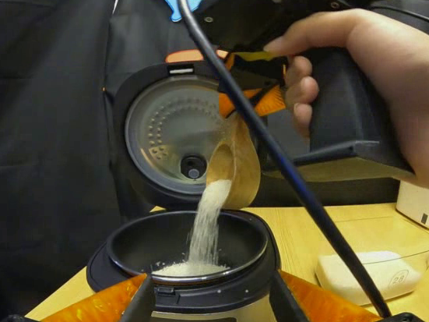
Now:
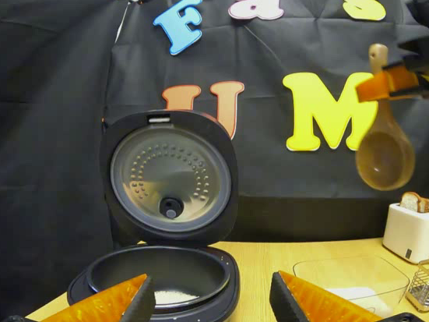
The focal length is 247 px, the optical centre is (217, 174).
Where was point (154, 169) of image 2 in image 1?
[174, 125]
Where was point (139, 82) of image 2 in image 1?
[141, 49]
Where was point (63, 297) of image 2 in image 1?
[80, 276]
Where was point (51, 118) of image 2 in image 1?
[50, 91]
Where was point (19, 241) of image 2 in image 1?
[23, 223]
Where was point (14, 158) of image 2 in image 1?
[13, 136]
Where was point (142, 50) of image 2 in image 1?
[141, 19]
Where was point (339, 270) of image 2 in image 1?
[359, 235]
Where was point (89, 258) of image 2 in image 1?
[101, 234]
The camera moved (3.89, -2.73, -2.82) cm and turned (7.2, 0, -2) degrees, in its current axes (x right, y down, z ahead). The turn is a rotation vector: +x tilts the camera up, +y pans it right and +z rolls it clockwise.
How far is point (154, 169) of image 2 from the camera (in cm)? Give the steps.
Match in image 1: (174, 125)
Lens distortion: too large to triangulate
Estimated depth ≈ 37.2 cm
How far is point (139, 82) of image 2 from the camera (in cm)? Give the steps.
Match in image 1: (141, 49)
Lens distortion: too large to triangulate
Estimated depth ≈ 90.7 cm
